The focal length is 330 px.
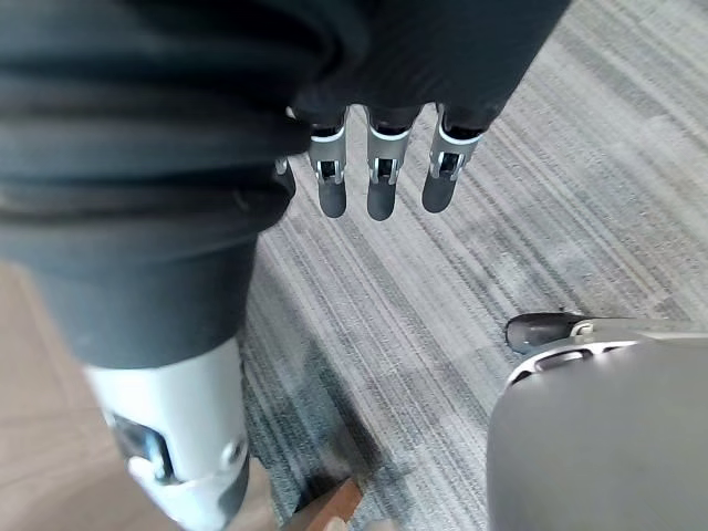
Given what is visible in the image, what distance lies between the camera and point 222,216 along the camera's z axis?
2.37 inches

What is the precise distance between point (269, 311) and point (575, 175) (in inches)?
23.94

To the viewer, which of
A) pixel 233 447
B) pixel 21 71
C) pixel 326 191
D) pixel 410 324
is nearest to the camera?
pixel 21 71

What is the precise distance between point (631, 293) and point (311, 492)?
2.088 ft

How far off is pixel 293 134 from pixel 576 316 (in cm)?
59.7

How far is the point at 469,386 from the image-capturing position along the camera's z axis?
0.562m

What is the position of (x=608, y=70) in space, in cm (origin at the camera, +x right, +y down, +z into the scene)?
(46.4, -36.7, 57.9)

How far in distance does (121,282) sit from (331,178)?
0.391 feet

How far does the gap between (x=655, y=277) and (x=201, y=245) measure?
0.683 m

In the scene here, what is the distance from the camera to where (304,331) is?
0.653 metres

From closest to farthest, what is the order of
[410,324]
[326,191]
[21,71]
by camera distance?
1. [21,71]
2. [326,191]
3. [410,324]

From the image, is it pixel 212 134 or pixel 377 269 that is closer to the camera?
pixel 212 134

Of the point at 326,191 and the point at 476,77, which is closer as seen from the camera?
the point at 476,77

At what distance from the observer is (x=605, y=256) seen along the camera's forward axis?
538 millimetres

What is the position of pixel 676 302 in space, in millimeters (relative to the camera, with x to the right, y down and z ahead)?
(506, 37, 504)

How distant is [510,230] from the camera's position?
0.578 m

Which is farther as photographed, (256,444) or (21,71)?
(256,444)

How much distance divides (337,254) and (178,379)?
1.876 ft

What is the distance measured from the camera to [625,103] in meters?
0.565

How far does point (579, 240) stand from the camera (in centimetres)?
55.0

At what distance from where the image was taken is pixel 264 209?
0.214 feet

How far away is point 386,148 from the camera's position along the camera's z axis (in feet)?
0.473

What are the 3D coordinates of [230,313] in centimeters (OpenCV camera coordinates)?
(-3.1, 1.0, 9.1)
